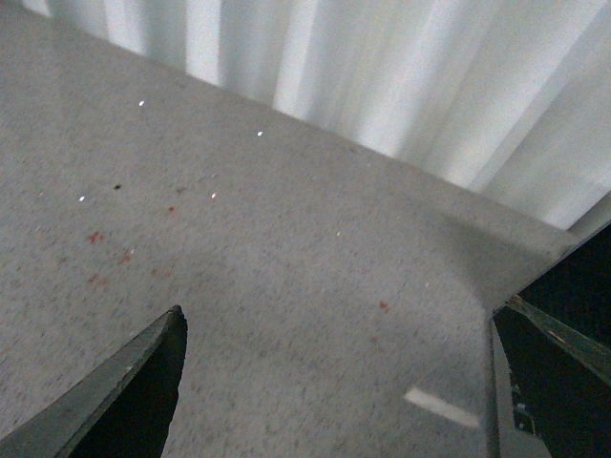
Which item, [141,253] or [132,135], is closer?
[141,253]

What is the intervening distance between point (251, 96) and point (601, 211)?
1.855 ft

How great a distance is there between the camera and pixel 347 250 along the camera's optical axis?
0.421 metres

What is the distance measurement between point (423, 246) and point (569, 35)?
28.1 cm

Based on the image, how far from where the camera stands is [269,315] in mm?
338

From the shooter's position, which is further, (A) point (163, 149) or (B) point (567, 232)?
(B) point (567, 232)

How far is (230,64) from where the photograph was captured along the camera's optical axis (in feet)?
1.950

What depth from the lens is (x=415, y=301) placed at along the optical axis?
1.299ft

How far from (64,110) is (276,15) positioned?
30.5 centimetres

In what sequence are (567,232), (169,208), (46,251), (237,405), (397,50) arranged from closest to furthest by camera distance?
(237,405)
(46,251)
(169,208)
(397,50)
(567,232)

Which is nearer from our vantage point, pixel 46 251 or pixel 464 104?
pixel 46 251

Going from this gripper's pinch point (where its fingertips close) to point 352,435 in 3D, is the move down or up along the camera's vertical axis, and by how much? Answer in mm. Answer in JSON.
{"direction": "down", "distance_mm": 129}

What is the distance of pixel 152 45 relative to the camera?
0.623 meters

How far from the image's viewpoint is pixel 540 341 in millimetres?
84

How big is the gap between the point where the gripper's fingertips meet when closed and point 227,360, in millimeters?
224

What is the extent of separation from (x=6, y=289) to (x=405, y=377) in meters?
0.332

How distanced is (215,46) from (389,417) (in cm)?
55.5

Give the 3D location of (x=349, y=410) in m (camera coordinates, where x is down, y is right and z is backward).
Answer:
(0.138, 0.035, -0.297)

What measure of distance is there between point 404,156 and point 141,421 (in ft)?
1.893

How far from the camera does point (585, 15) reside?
0.401 meters

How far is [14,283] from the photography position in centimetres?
29.8

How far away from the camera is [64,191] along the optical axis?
1.235 feet

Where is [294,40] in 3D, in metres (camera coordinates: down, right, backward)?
(-0.272, -0.015, -0.531)

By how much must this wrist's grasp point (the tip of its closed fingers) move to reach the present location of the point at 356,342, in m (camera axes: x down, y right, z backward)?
(0.075, 0.037, -0.241)

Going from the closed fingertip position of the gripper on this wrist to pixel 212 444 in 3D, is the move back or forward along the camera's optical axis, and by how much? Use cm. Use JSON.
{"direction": "forward", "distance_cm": 15.5}

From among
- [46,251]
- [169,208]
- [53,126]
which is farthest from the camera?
[53,126]

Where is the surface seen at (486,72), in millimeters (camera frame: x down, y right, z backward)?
(-212, 235, -491)
